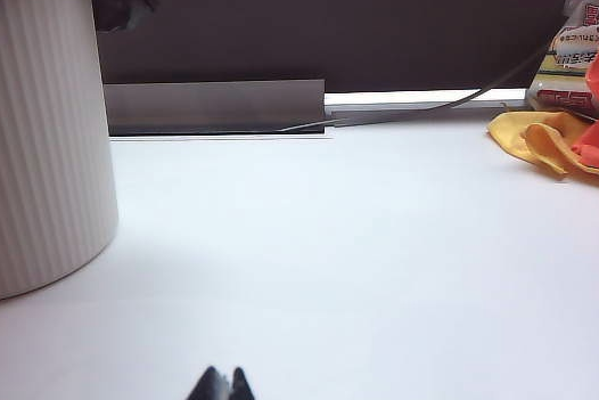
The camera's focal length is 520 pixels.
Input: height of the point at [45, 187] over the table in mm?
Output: 87
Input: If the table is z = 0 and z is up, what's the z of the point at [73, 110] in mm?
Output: 137
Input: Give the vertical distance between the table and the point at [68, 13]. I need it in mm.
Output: 207
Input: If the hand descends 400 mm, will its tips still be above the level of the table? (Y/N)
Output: N
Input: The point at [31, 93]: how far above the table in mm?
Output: 159
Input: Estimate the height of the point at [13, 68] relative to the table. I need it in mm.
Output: 179
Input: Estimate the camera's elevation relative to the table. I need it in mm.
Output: 248
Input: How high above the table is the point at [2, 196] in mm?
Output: 91
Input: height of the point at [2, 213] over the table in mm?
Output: 78
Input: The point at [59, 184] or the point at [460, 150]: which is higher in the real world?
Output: point at [59, 184]
